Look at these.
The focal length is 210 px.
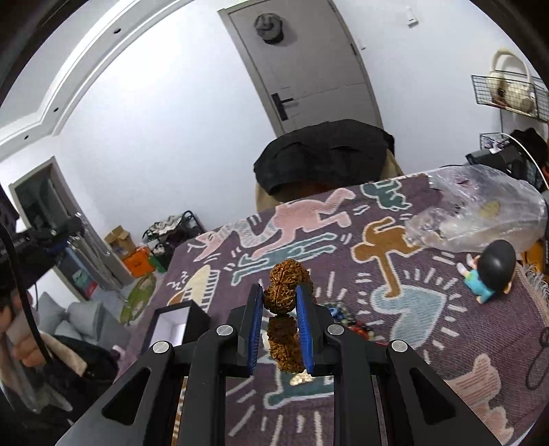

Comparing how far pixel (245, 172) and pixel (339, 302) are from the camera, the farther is pixel (245, 172).
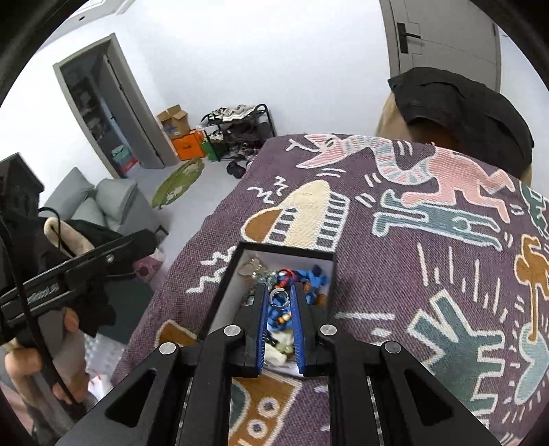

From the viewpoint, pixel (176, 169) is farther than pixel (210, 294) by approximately 2.02 meters.
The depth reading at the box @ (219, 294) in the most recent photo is 0.20 meters.
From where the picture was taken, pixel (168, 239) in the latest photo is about 1.50 meters away.
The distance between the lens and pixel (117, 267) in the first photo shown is 2.22 meters.
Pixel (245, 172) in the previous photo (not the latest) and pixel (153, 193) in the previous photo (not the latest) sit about 1.00 meters from each other.
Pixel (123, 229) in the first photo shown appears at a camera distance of 2.11 meters.
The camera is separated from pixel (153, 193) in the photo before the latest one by 1.85 meters.
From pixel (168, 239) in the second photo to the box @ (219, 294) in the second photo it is 1.52 meters.
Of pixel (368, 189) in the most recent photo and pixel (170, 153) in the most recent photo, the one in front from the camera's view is pixel (368, 189) in the most recent photo.
